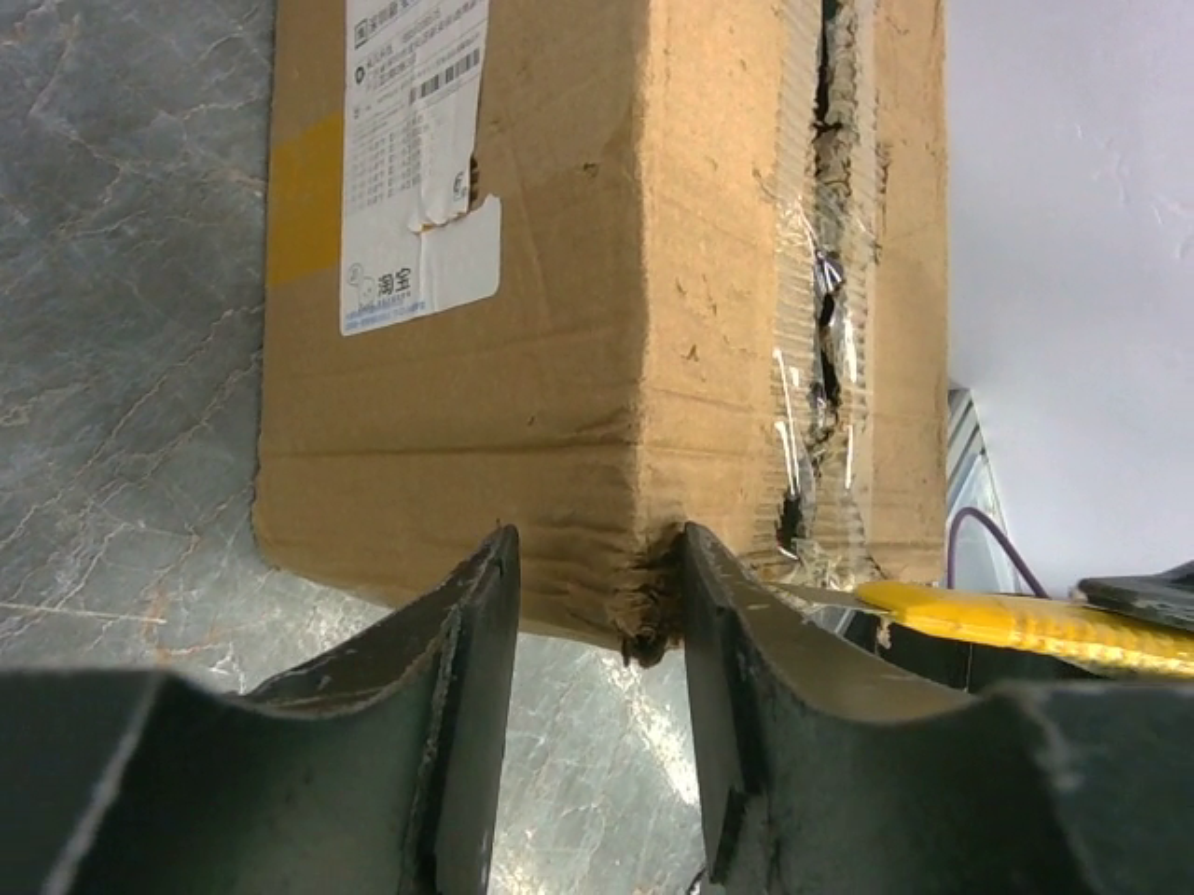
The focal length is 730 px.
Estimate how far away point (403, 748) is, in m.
0.064
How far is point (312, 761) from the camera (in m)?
0.048
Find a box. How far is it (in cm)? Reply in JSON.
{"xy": [536, 316], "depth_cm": 14.9}
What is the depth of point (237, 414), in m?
0.246
